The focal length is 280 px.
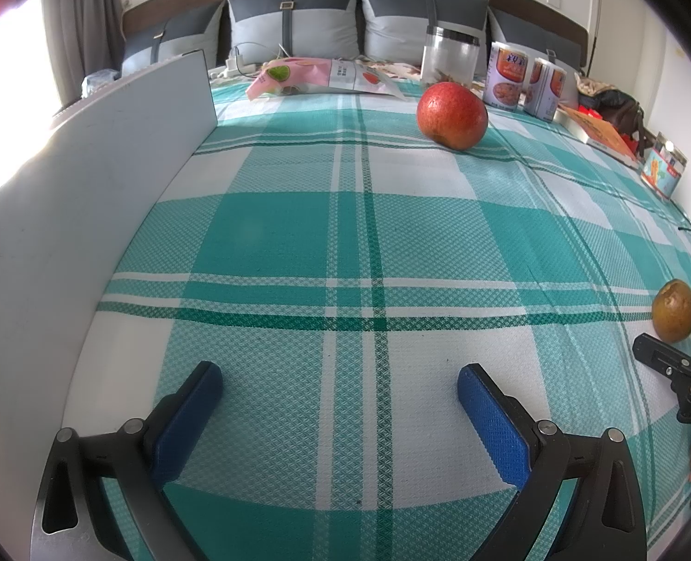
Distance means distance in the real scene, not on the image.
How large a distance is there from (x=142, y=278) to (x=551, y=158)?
0.421 meters

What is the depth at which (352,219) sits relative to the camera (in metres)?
0.168

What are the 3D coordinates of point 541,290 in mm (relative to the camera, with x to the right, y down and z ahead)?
(115, 5, 138)

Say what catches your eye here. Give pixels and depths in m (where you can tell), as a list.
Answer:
- pink snack bag (322, 75): 0.310 m
- white board (87, 202)

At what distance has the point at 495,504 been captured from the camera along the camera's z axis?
75 mm

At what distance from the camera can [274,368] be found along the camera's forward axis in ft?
0.368

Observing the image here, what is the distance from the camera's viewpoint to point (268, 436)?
9.5 cm

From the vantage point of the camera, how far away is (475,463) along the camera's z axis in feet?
0.286

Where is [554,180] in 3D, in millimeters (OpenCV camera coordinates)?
(216, -104, 222)

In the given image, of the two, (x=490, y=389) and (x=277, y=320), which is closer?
(x=490, y=389)

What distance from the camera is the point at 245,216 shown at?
169 mm

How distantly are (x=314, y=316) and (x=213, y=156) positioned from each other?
7.61 inches

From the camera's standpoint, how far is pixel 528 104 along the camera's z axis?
372 millimetres

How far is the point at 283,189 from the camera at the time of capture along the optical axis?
0.611 feet

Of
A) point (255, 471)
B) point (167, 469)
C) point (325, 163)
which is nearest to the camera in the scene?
point (167, 469)

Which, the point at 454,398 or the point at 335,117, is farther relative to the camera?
the point at 335,117

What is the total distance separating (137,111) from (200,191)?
0.279 feet

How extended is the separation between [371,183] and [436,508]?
19.2cm
